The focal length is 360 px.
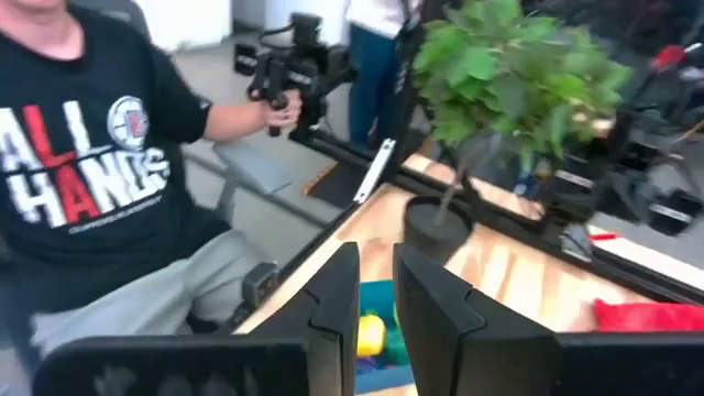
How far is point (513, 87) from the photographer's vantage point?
0.367 meters

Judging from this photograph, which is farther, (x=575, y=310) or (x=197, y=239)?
(x=197, y=239)

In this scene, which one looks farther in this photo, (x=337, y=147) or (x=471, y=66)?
(x=337, y=147)

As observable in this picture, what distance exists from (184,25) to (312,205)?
2613 mm

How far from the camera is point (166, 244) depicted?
2.526 ft

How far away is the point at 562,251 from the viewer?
70.5 centimetres

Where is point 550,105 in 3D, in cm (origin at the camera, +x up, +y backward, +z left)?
(9.4, -36.7, -20.8)

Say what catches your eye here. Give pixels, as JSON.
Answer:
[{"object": "seated person", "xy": [99, 165]}]

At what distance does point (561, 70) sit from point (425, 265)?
0.353 meters

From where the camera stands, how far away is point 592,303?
24.80 inches

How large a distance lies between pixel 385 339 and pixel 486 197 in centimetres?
50.5

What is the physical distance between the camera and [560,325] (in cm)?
57.9

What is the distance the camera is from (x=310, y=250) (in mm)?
627

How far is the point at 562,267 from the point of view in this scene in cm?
69.5

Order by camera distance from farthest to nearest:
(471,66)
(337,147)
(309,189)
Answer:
(309,189), (337,147), (471,66)

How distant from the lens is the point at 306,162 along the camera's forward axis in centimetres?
249.1

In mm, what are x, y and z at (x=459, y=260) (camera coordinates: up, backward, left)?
(-119, -669, -206)

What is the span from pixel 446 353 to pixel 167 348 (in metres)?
0.051
